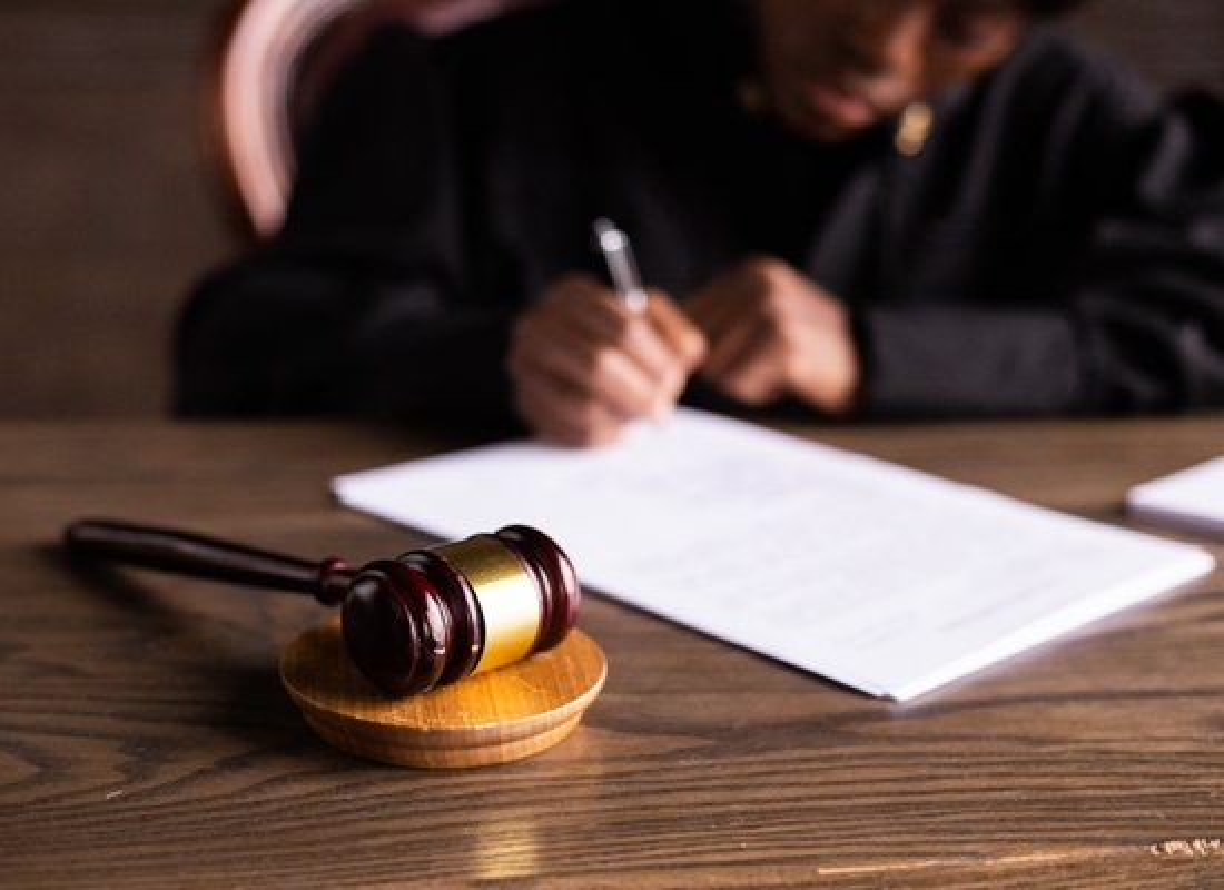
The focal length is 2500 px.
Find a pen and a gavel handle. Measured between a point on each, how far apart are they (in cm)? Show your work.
Pen: at (619, 263), depth: about 124.5 cm
Gavel handle: at (205, 557), depth: about 94.2 cm
Offset across the image: about 20.5 cm
Depth offset = 124.5 - 94.2 = 30.3 cm
Total distance = sqrt(offset across the image^2 + depth offset^2) = sqrt(20.5^2 + 30.3^2) = 36.6 cm
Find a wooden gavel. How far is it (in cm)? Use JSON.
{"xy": [390, 597], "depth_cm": 81.4}
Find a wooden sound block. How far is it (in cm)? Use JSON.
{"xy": [446, 708], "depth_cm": 81.9}
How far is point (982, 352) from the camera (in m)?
1.335
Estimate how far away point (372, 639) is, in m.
0.815
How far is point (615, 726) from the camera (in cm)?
84.9
